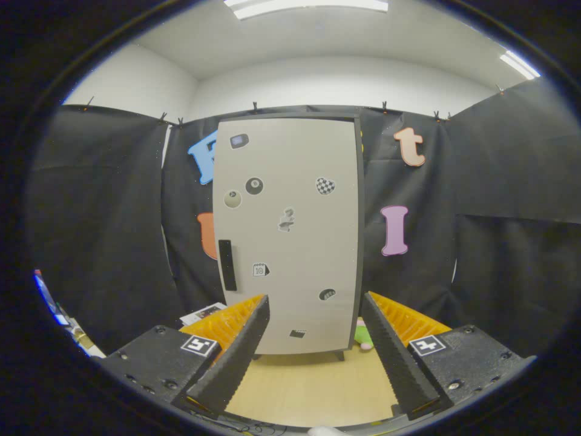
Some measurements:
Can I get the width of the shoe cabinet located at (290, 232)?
37.7 cm.
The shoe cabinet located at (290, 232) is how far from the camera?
48.8 cm.
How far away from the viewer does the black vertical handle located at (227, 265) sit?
47.4 cm.
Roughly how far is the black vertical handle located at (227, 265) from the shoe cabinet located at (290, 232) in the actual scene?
19.3 cm.
